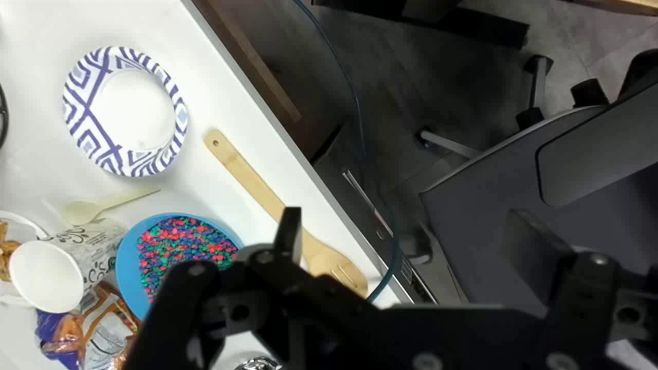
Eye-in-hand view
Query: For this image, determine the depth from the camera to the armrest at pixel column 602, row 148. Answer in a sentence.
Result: The depth of the armrest at pixel column 602, row 148 is 45.9 centimeters.
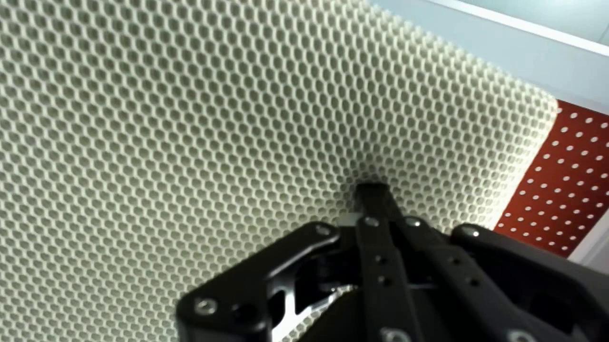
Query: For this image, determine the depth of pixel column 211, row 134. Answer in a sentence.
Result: The depth of pixel column 211, row 134 is 15.1 centimeters.
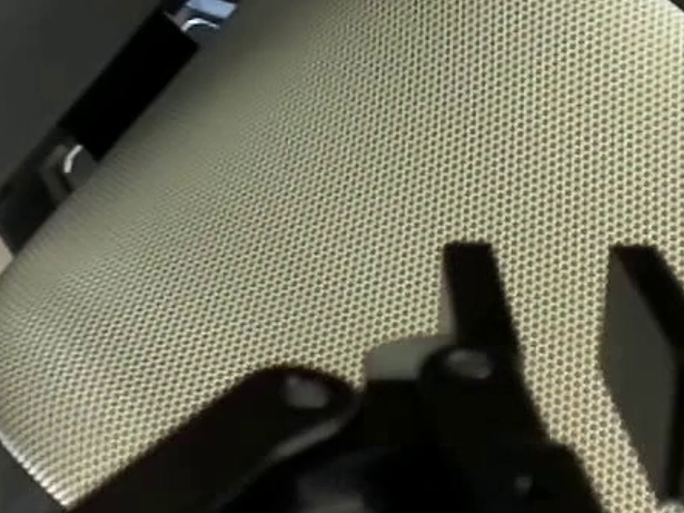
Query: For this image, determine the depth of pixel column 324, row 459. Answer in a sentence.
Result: The depth of pixel column 324, row 459 is 11.5 centimeters.
